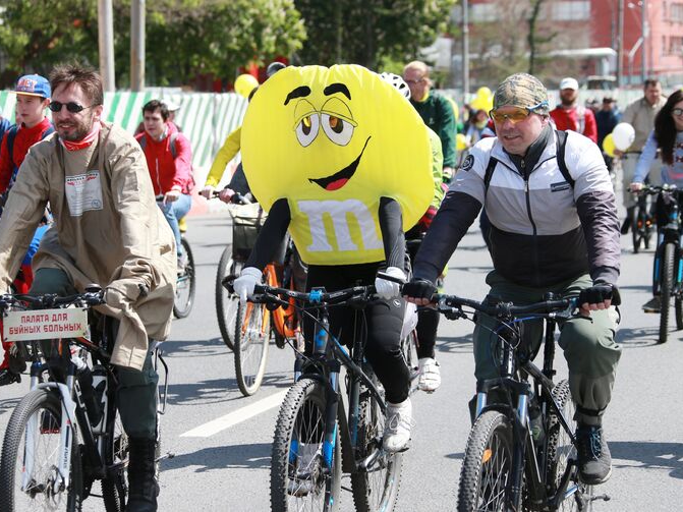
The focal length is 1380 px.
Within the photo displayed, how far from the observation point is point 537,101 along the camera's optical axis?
5.07m

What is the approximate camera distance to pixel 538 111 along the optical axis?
5.09 meters

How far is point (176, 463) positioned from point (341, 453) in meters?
1.81

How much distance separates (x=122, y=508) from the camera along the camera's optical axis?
17.5 ft

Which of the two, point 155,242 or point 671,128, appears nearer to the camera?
point 155,242

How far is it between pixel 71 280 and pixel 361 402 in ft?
4.12

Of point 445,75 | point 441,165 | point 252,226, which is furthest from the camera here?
point 445,75

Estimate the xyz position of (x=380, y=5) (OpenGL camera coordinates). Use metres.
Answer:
(1.58, 10.23, -56.29)

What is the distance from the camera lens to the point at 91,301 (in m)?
4.84

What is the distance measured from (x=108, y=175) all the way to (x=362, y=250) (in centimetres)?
112

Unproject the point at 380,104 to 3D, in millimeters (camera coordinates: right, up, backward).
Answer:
(162, 636, -5774)

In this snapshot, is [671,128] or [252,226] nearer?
[252,226]

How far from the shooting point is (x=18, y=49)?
1398 inches

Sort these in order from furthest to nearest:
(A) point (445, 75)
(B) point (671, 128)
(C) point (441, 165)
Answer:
(A) point (445, 75) > (B) point (671, 128) > (C) point (441, 165)

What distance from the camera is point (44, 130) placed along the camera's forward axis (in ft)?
28.3

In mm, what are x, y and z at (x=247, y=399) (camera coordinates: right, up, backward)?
(-567, -869, -8333)

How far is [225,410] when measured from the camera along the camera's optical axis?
7993mm

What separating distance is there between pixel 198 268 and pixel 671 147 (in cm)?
585

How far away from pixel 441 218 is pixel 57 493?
5.63ft

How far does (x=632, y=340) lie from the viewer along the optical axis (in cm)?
1054

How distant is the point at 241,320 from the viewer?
8.42 metres

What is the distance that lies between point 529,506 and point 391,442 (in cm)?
87
